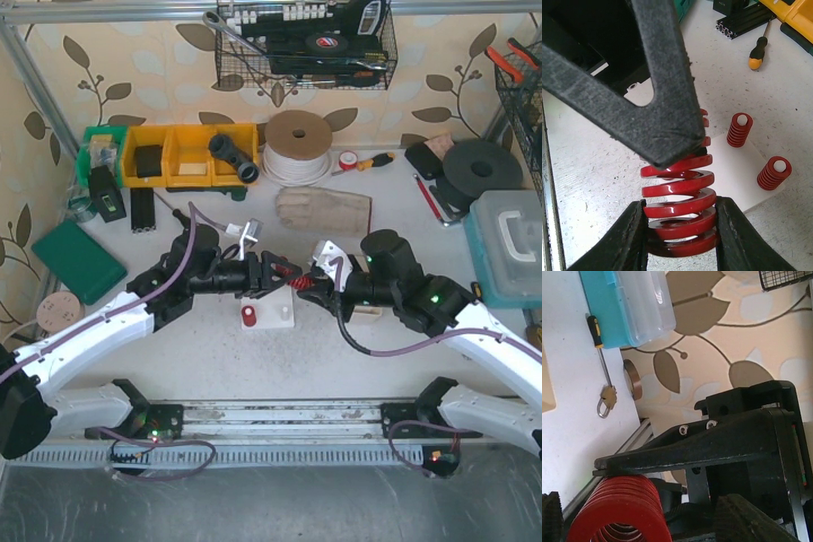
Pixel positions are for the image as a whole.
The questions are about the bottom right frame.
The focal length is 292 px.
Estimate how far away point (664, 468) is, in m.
0.126
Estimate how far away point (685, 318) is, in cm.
64.1
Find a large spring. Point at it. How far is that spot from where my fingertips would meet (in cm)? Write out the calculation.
Where the fingertips would meet: pixel (642, 510), depth ~ 9.5 cm
Large spring: pixel (618, 532), depth ~ 9.9 cm
Ahead = object depth - fingertip depth = 9.9 - 9.5 = 0.4 cm
Right of the fingertips ~ -0.8 cm
Down from the fingertips ~ 0.9 cm
Total distance = sqrt(ahead**2 + right**2 + down**2) = sqrt(0.4**2 + (-0.8)**2 + 0.9**2) = 1.3 cm
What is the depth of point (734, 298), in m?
0.592
